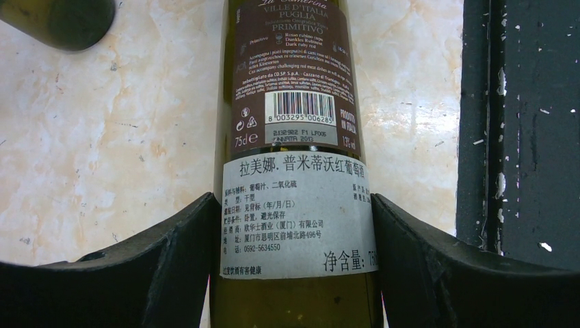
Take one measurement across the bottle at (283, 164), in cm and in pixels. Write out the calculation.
Physical size ~ 6.3 cm
Edges: (216, 164), (364, 164)
Size in pixels = 364 - 216 = 148 px
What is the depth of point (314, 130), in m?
0.116
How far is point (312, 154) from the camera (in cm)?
11.2
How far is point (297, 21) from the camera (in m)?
0.131
